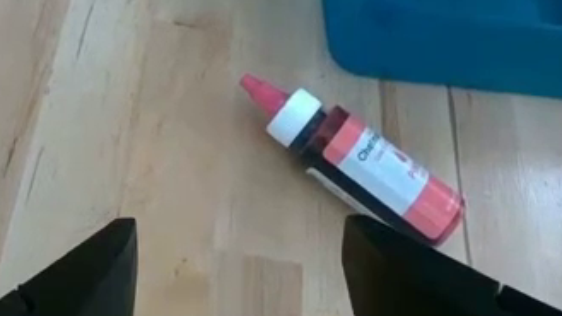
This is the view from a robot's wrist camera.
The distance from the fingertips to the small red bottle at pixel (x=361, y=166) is 15.4 centimeters.
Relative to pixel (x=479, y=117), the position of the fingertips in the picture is lower.
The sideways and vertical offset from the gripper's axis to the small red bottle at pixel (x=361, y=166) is 6.1 centimeters right and 3.7 centimeters down.
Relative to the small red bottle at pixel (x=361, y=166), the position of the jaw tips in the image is lower.
